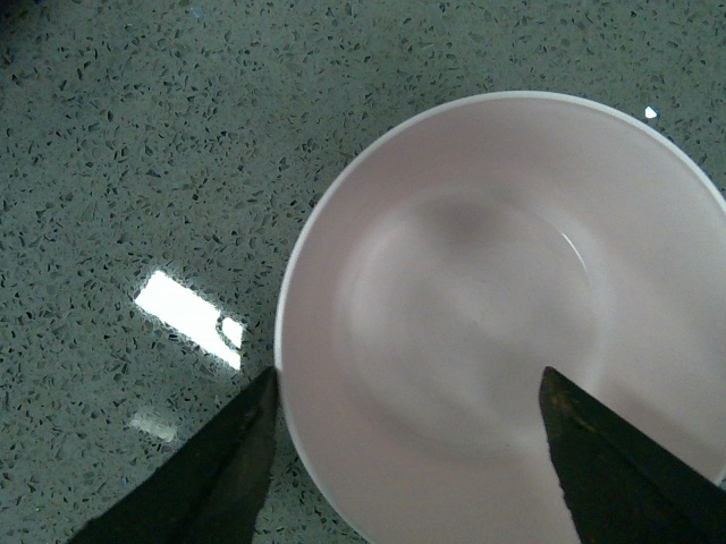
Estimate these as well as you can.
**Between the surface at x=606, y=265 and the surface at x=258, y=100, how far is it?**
12.7 centimeters

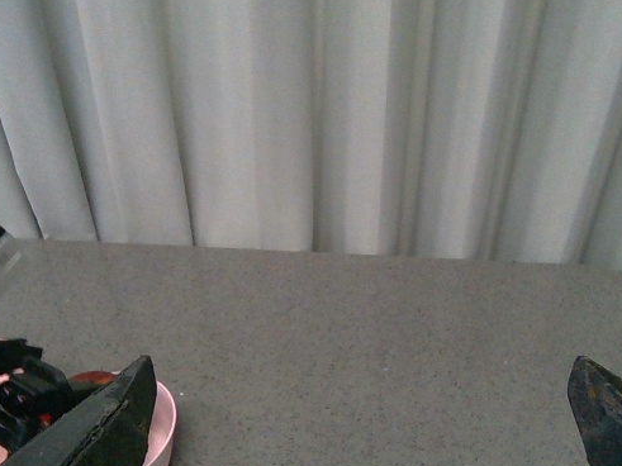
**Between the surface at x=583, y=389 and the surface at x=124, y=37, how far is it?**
61.4 centimeters

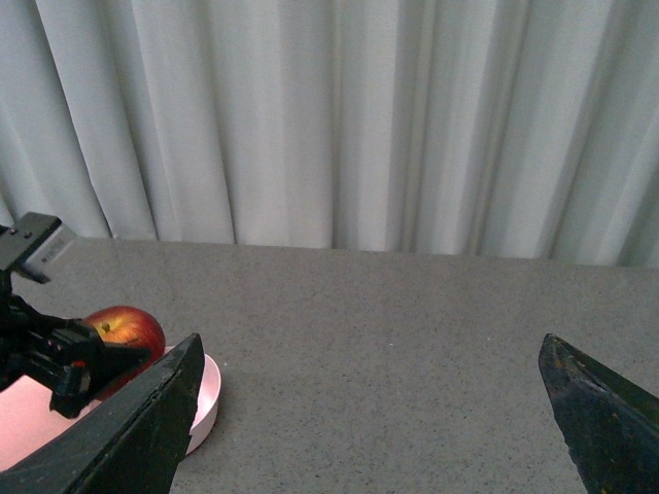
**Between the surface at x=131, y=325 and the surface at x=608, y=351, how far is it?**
54.9 centimeters

